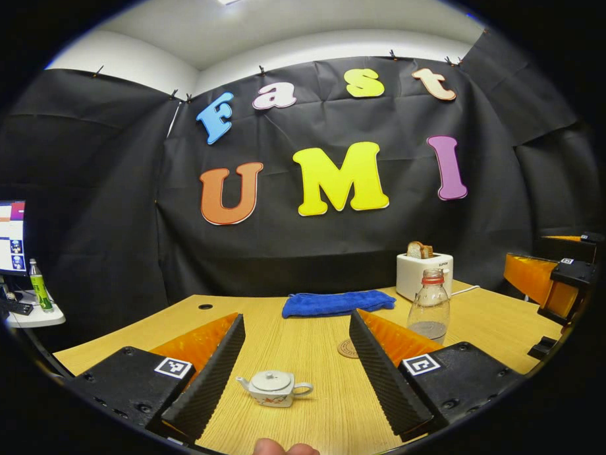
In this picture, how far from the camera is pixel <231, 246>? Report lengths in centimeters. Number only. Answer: 81.3
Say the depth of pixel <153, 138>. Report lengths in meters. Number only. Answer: 0.849
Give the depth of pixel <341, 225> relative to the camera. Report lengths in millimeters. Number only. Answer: 757
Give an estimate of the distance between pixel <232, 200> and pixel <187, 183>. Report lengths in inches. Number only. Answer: 11.2
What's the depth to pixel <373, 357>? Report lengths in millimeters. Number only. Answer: 87
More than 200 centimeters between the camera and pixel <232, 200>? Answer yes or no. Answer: no
